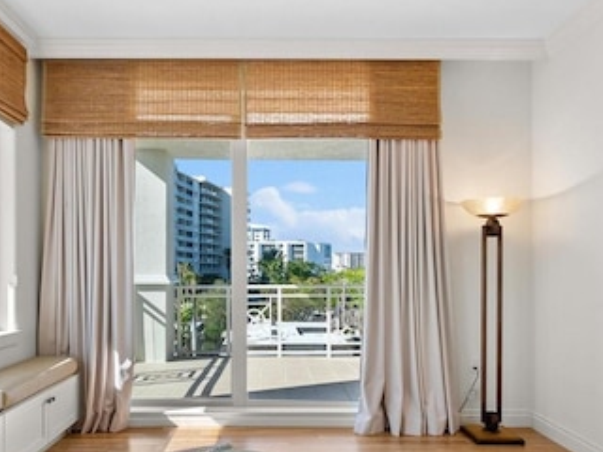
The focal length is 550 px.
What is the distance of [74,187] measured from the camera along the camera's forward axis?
3.94m

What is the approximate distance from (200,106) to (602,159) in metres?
2.60

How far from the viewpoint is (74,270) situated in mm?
3870

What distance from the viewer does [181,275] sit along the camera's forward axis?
4149 millimetres

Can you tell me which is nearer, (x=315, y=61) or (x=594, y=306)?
(x=594, y=306)

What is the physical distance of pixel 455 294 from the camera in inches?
159

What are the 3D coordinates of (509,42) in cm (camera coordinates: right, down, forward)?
(143, -125, 394)

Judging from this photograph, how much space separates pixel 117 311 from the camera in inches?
152

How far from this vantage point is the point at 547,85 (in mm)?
3913

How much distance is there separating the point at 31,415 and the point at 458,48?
3.60 metres

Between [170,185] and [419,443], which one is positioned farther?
[170,185]

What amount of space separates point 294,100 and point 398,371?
205cm

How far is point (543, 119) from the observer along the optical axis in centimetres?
395

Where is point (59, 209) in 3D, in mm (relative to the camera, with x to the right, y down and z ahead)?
(-1724, -103, 3919)

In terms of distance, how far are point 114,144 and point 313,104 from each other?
1.45 metres

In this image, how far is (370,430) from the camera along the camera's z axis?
377 cm

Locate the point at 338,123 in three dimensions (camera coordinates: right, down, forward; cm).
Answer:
(25, -71, 398)

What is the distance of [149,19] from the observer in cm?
357

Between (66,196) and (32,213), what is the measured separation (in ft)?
0.87

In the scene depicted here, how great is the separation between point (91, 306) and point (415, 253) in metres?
2.32

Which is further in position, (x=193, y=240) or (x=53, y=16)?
(x=193, y=240)
